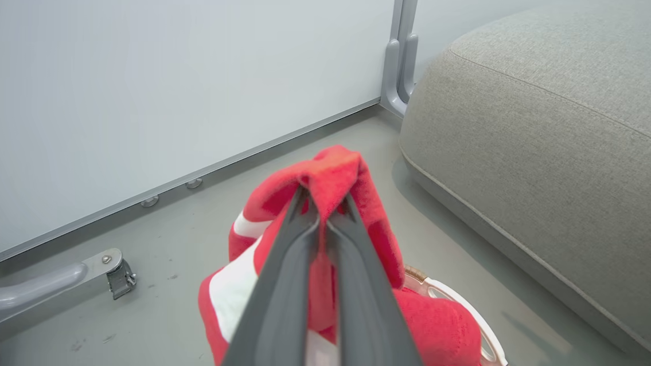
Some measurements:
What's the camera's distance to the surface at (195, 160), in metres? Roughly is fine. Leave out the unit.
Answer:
0.58
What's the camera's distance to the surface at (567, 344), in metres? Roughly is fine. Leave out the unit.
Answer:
0.45
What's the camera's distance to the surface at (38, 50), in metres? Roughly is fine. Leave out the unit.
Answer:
0.33
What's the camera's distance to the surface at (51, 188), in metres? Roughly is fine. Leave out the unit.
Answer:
0.45
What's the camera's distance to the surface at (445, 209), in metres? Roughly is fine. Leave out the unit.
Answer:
0.63
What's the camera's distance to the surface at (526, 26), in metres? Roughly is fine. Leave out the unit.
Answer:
0.42
